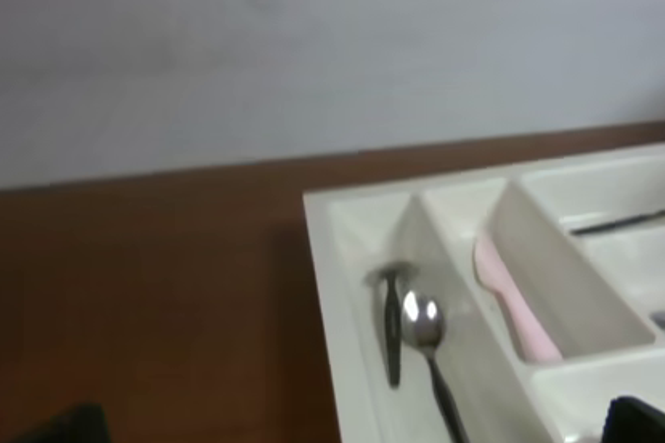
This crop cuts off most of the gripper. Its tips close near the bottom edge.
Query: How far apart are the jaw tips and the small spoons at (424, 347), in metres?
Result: Close to 0.250 m.
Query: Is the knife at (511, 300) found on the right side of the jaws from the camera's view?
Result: yes
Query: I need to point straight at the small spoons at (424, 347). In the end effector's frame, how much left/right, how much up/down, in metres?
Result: Shift 0.042 m right and 0.137 m down.
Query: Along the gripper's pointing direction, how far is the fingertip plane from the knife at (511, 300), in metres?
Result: That'd be 0.244 m.
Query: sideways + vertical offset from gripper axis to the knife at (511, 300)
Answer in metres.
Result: Go 0.108 m right and 0.127 m down.
